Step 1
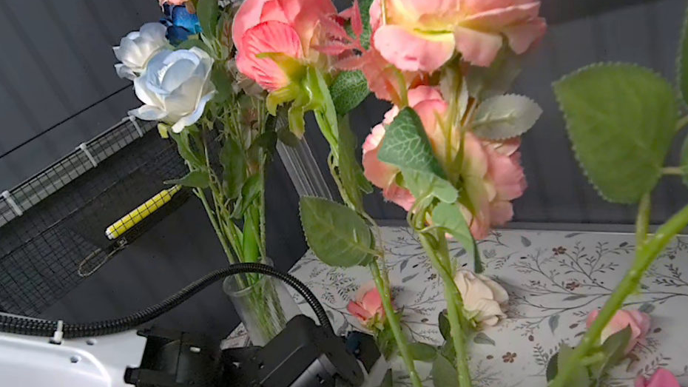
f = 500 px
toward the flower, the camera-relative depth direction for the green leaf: farther
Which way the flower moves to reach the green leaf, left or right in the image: right.
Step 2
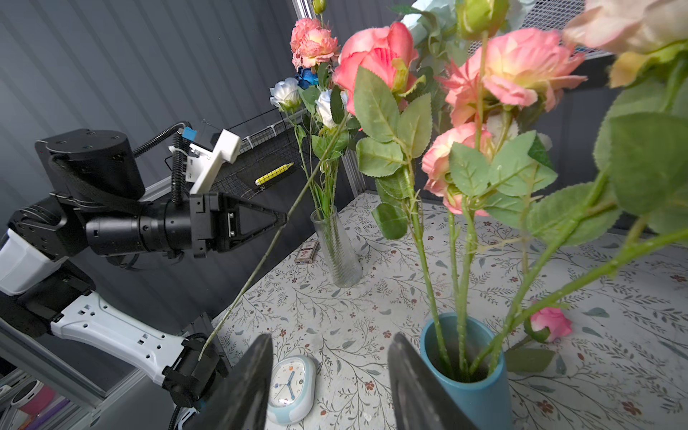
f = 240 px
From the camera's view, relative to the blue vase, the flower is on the left.
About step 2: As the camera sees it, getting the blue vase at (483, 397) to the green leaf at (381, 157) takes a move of 8.5 cm left, 19.3 cm up and 1.4 cm forward.
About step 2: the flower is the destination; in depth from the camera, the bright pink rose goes farther
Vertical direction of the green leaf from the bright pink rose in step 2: down
